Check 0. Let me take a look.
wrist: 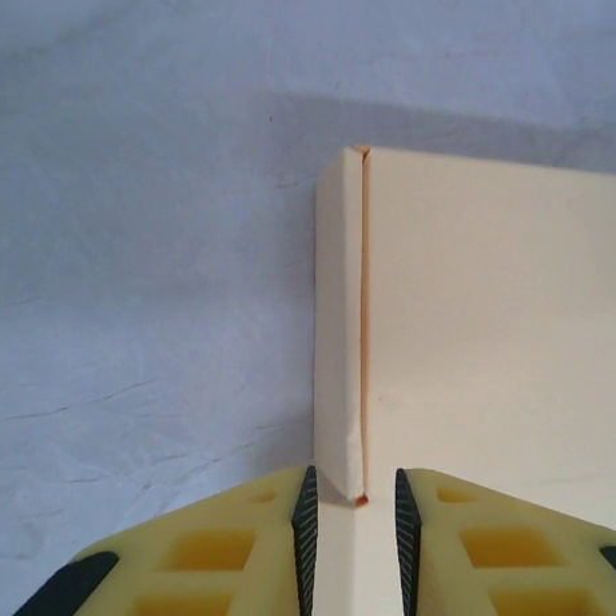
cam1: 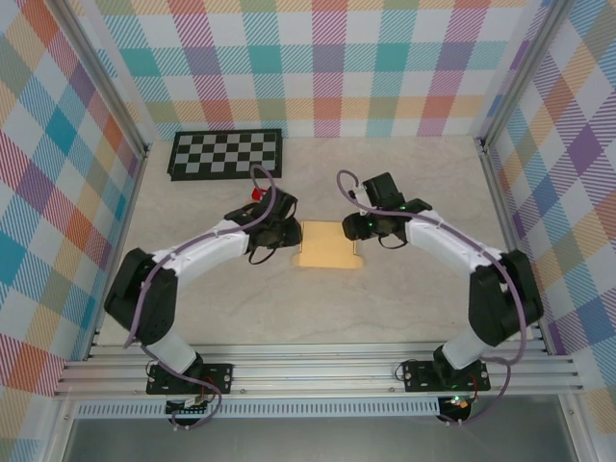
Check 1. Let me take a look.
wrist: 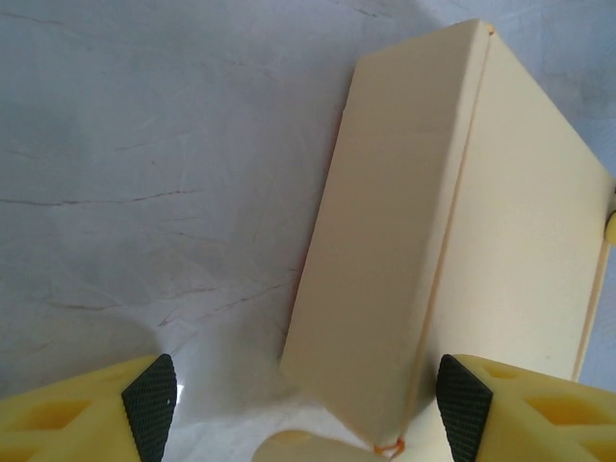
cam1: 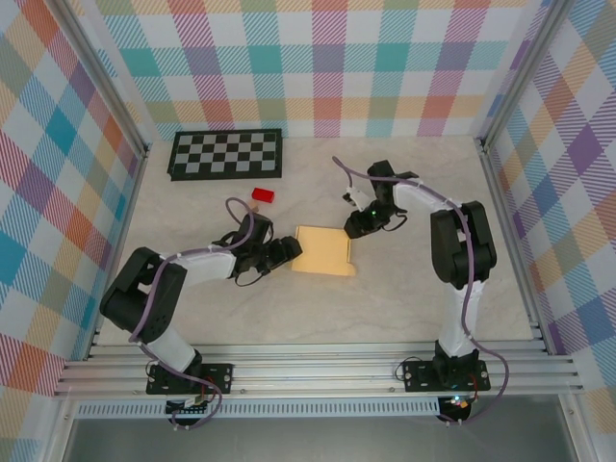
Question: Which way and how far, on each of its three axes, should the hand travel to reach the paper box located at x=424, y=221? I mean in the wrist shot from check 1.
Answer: right: 1.1 in / up: 1.4 in / forward: 0.5 in

